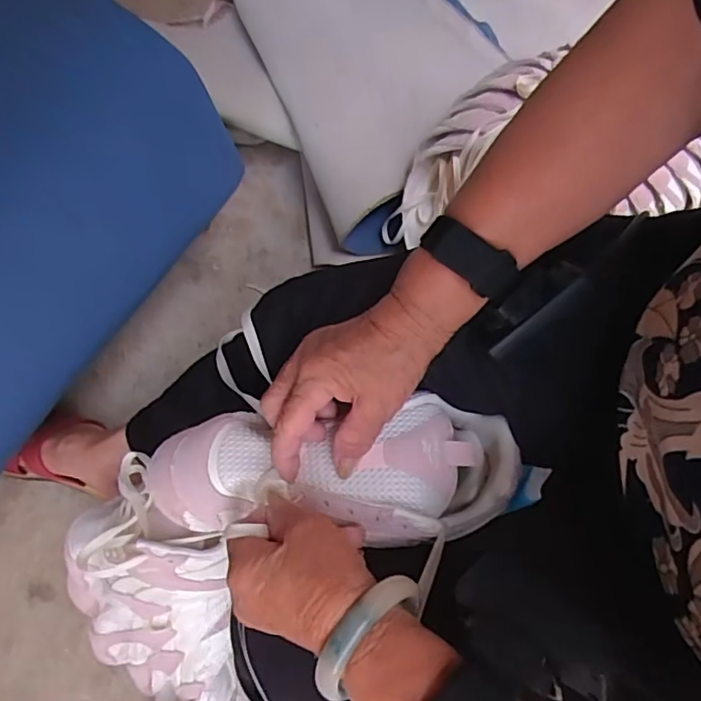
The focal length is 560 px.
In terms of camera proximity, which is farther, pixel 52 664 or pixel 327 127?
pixel 327 127

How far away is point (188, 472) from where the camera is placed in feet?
1.20

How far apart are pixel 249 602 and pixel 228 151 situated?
22.61 inches

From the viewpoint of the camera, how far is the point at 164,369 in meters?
0.78

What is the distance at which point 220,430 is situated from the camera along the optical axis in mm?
371

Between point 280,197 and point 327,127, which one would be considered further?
point 327,127

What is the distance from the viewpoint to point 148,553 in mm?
467

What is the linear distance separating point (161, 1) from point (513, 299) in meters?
1.09

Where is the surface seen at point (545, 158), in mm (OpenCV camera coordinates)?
(99, -98, 287)

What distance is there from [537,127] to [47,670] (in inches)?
30.56

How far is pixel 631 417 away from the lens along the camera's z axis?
300 millimetres

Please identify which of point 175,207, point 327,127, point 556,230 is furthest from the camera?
point 327,127

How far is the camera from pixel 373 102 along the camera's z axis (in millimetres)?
1044

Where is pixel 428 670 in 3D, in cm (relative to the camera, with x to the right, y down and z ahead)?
(3.3, 13.7, 24.1)

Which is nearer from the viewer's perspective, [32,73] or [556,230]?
[556,230]

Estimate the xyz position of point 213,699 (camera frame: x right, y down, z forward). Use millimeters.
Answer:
(-128, 328, 528)

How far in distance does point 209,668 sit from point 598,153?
21.12 inches

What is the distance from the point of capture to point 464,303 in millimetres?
320

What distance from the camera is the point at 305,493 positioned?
1.162 ft

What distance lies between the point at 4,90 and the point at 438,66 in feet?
2.30

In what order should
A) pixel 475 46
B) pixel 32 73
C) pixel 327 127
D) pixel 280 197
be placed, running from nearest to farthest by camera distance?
pixel 32 73 < pixel 280 197 < pixel 475 46 < pixel 327 127

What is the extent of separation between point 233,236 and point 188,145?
18.3 cm

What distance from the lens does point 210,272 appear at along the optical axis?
0.83 meters
